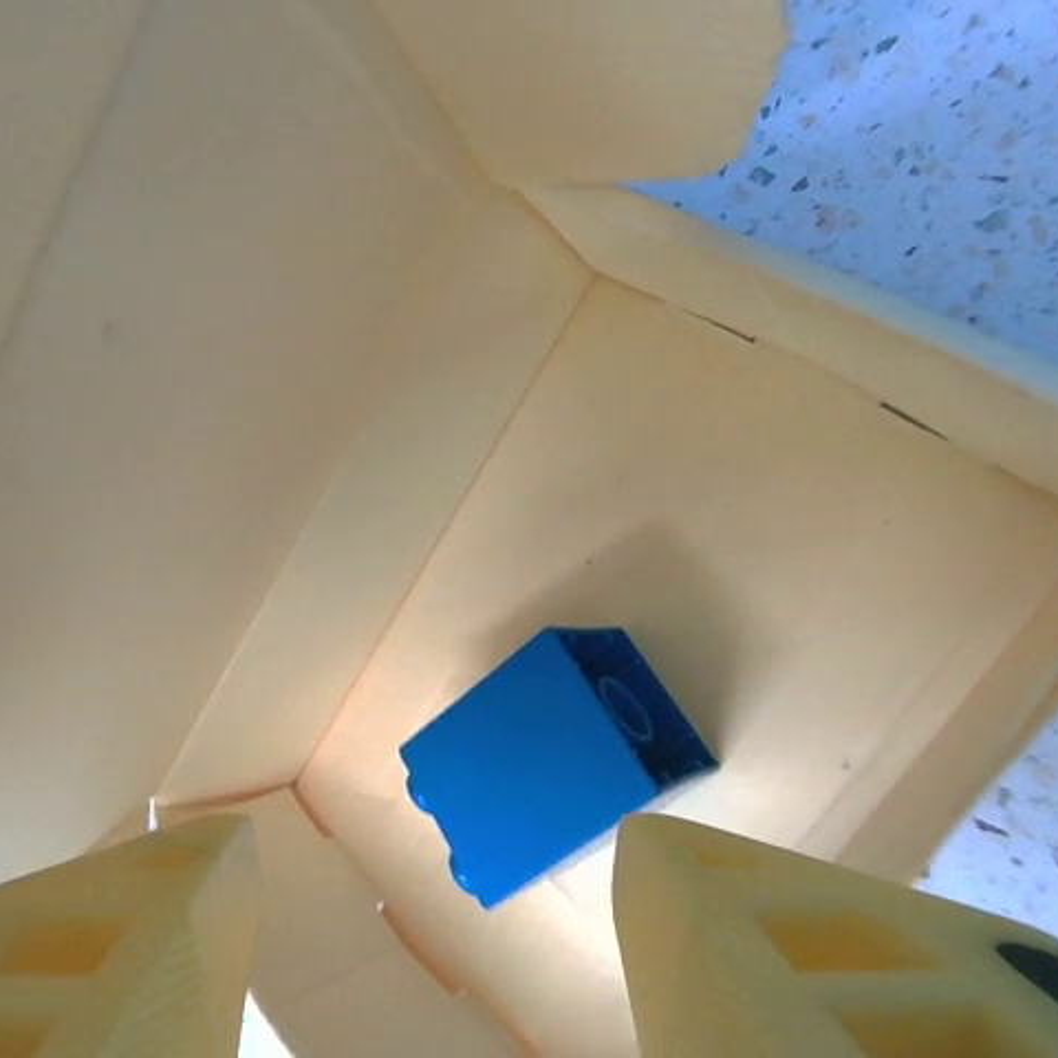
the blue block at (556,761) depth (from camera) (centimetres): 14.0
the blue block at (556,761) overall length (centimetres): 4.9
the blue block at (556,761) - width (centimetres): 3.3
